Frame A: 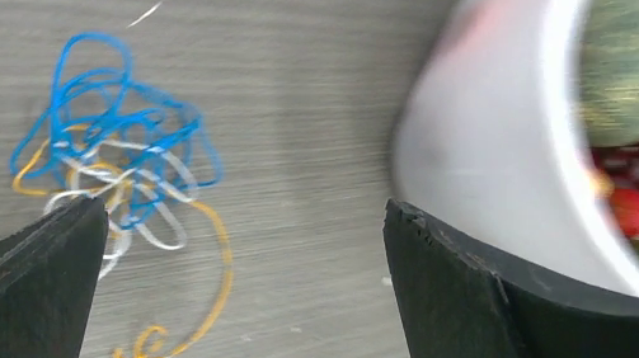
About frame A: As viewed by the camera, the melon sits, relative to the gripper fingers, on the right.
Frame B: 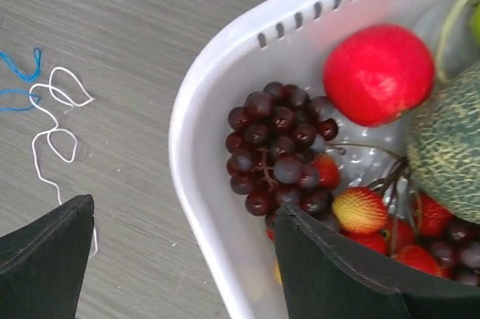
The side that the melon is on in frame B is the right.
